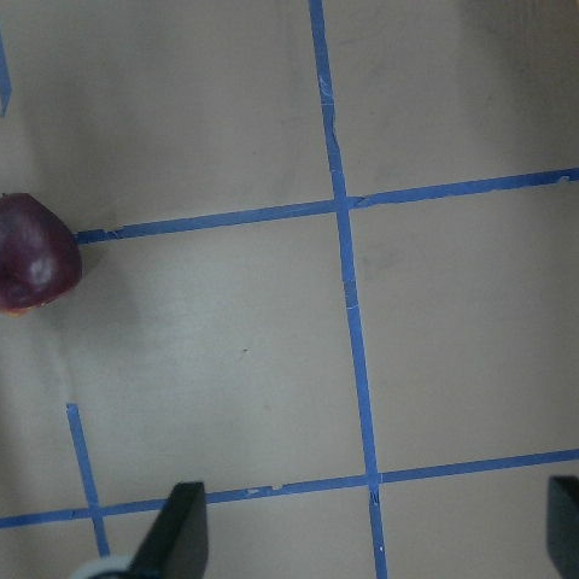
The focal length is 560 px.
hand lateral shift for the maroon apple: 23.1 cm left
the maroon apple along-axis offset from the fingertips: 23.5 cm
